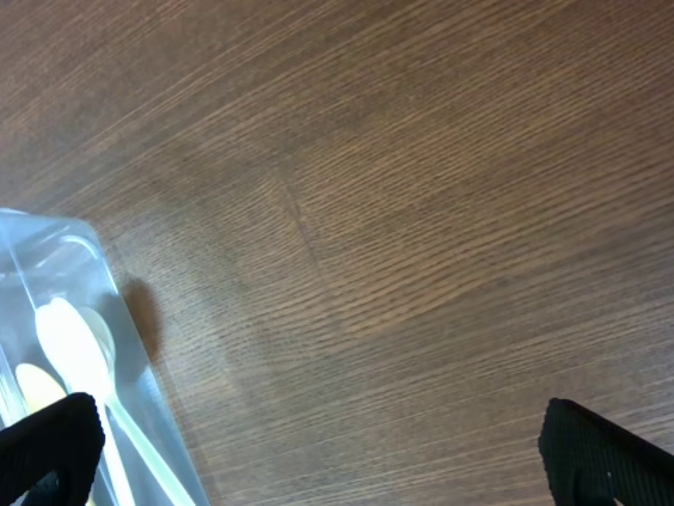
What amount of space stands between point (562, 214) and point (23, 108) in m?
0.32

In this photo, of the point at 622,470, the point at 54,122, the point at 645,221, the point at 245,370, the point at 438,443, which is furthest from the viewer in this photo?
the point at 54,122

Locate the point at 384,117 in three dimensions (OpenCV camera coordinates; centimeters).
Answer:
(2.3, -6.8, 23.0)

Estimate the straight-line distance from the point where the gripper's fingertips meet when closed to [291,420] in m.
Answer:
0.17

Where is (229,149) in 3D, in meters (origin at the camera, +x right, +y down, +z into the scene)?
(-0.060, -0.057, 0.250)

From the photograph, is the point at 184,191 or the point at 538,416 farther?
the point at 184,191

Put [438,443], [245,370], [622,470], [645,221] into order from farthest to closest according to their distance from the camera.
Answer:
[245,370] > [438,443] > [645,221] > [622,470]

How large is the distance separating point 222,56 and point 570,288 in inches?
8.48

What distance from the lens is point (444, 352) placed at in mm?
229

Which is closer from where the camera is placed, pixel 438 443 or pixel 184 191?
pixel 438 443

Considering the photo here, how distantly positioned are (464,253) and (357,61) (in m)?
0.11

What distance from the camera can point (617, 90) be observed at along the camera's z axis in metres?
0.21

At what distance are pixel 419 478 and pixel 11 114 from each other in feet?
1.08

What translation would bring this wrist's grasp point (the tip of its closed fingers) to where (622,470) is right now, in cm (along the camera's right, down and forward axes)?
(4.8, -0.1, -2.3)

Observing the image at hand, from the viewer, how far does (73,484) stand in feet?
0.28

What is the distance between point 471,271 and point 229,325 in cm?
13.3

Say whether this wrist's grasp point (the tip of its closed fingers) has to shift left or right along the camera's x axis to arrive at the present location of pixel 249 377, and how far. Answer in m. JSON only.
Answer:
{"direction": "left", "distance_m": 0.046}

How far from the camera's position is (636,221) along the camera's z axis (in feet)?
0.68

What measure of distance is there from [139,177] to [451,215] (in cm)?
17.9

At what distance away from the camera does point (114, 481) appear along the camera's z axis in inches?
10.51

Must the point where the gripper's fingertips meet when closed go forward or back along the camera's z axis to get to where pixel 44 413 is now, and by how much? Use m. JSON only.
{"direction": "back", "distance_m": 0.017}

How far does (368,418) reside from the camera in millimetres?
240

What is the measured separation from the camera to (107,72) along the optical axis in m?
0.27

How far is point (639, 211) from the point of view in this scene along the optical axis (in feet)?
0.68

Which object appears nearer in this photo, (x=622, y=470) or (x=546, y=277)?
(x=622, y=470)

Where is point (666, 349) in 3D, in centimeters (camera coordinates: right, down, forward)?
(14.7, 4.3, 20.7)

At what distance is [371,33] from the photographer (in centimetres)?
23.0
